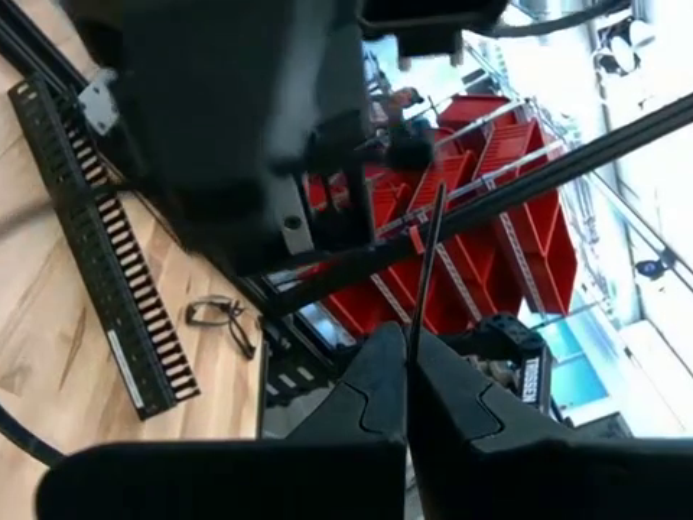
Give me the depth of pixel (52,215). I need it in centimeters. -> 51.4 centimeters.
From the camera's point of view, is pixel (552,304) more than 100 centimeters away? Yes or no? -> Yes.
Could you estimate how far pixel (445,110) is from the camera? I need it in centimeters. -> 278.6 centimeters.
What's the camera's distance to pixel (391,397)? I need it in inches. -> 2.7 inches.
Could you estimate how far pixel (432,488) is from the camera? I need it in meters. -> 0.075 meters.
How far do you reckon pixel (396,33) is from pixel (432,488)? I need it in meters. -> 0.128 meters.
